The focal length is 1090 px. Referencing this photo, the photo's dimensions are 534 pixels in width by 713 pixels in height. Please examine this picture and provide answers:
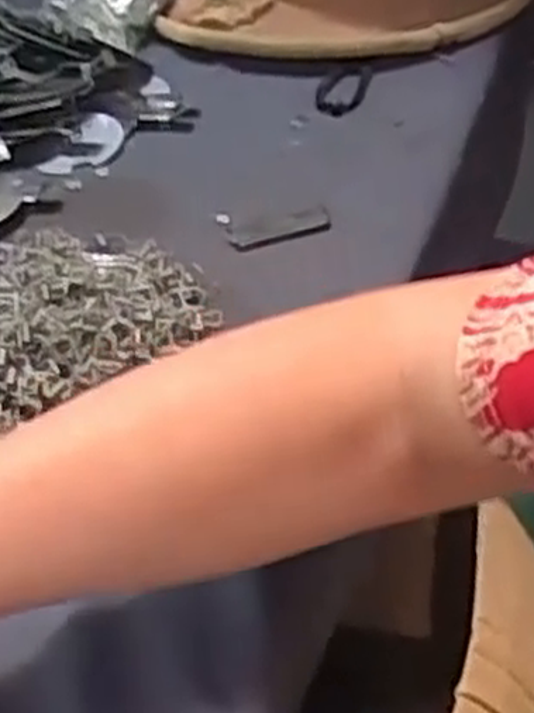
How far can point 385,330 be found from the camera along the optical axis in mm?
342

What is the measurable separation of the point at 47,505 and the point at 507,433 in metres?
0.133

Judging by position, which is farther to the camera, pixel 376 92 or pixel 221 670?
pixel 376 92

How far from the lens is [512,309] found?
1.025 ft

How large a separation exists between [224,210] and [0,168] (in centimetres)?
12.6

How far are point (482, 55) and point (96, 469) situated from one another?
0.462m

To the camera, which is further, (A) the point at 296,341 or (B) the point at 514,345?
(A) the point at 296,341

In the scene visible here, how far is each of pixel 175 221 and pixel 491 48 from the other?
0.836 feet

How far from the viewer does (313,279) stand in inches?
22.27

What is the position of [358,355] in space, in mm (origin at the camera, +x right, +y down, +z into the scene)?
(28, 0, 335)

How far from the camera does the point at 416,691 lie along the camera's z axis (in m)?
0.884

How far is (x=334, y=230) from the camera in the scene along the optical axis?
56.1cm

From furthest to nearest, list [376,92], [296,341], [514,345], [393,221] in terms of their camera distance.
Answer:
[376,92], [393,221], [296,341], [514,345]

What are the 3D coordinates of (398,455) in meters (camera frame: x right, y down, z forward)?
(0.041, 0.031, 0.339)

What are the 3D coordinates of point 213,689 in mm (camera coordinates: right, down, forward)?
(-17, 110, 365)

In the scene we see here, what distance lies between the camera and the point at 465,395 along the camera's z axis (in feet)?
1.045

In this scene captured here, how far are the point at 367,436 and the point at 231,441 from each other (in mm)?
42

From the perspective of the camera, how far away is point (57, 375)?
47.4 cm

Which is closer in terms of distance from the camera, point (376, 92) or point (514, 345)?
point (514, 345)

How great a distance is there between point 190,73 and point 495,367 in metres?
0.426

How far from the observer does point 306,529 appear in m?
0.354

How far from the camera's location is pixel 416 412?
13.07 inches

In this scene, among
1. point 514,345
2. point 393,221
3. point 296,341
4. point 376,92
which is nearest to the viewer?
point 514,345
